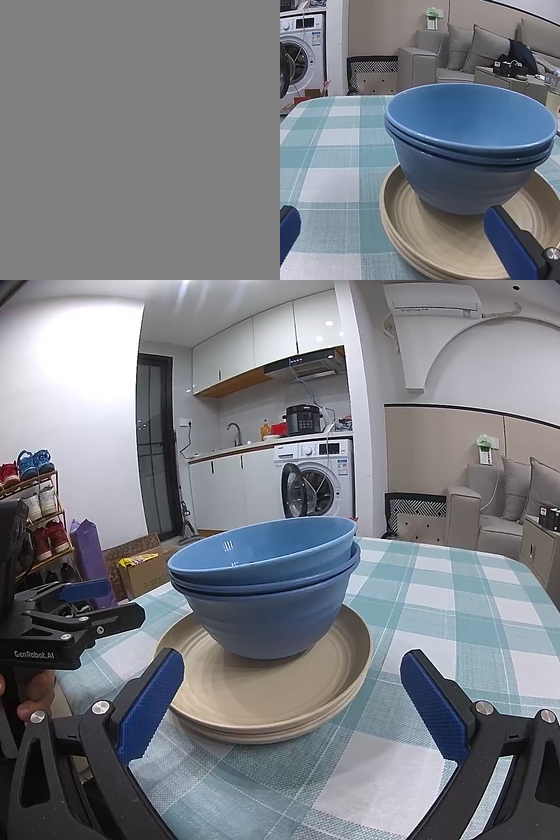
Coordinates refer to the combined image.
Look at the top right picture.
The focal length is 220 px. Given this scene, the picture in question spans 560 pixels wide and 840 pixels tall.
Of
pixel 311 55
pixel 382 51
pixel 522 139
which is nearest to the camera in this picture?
pixel 522 139

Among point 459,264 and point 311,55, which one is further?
point 311,55

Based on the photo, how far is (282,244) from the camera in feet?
0.250

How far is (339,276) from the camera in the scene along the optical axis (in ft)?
0.509

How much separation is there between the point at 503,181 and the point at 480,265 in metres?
0.079

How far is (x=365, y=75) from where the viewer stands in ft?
7.108

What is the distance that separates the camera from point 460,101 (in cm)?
27.6

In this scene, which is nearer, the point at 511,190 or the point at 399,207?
the point at 511,190

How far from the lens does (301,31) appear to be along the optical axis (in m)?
1.345

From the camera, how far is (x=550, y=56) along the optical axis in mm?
2351

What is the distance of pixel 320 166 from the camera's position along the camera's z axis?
0.303 m

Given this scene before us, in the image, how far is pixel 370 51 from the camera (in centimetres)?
209.0

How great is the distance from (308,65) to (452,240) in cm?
172.7

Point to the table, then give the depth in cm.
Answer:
(323, 156), 32.9 cm

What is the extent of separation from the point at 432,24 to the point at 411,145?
221.9 cm

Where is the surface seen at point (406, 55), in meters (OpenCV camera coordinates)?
(-0.093, -0.674, 1.654)

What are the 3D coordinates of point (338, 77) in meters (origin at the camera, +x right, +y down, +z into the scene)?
(-0.650, -0.513, 1.641)

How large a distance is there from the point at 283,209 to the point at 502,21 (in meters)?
2.753
